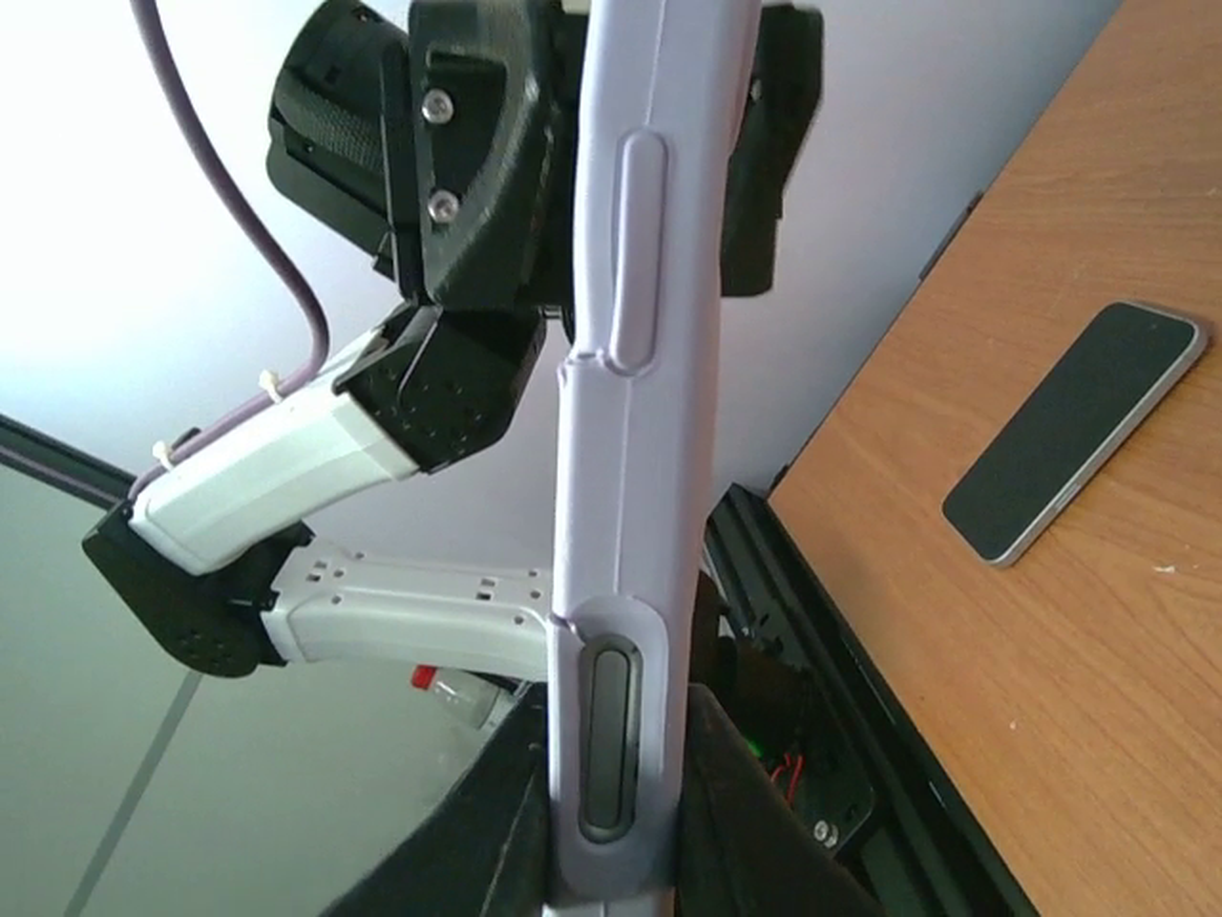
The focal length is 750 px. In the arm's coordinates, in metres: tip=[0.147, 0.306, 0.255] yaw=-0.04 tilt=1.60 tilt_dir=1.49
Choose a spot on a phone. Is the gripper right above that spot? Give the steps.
Phone: at (1135, 348)
Where the gripper would land: below the image
Offset right in the image: about 0.109 m
Offset up in the image: about 0.284 m
Image right, in the arm's axes = (cos(yaw), sin(yaw)) = (cos(-0.04), sin(-0.04)) = (0.999, -0.040)
Image up, in the arm's axes = (-sin(yaw), cos(yaw)) = (0.040, 0.999)
Move = offset right * image right + offset up * image up = 0.109 * (0.999, -0.040) + 0.284 * (0.040, 0.999) = (0.120, 0.279) m
New position = tip + move = (0.147, 0.306) + (0.120, 0.279) = (0.267, 0.585) m
Length of the move = sqrt(0.120^2 + 0.279^2) = 0.304 m
Lined up (within 0.02 m)? 0.304 >= 0.02, so no
